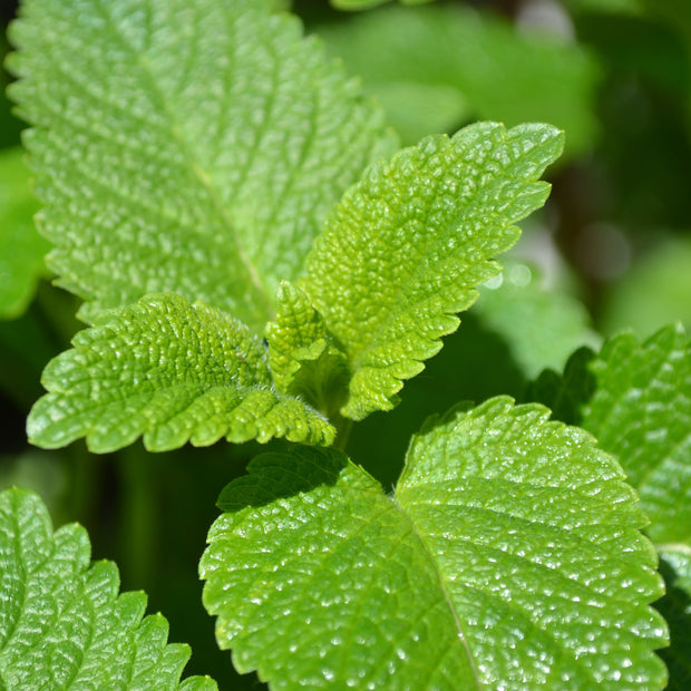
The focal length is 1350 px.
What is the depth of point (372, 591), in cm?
10.7
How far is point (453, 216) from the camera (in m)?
0.117
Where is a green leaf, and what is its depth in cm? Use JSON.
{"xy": [441, 565], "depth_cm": 11.0}
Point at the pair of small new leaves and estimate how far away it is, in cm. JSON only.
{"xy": [318, 319], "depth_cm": 12.1}
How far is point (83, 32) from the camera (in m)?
0.143
